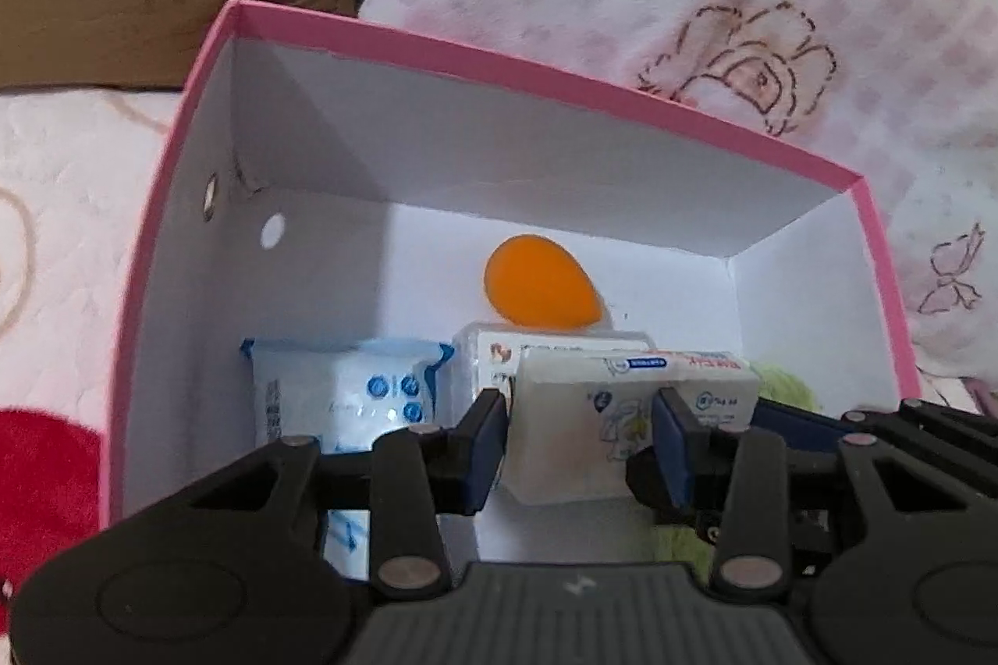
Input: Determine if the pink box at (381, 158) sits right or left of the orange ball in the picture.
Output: left
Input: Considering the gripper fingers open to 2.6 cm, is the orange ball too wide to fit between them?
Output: Yes.
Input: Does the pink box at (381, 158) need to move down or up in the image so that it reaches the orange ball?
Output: down
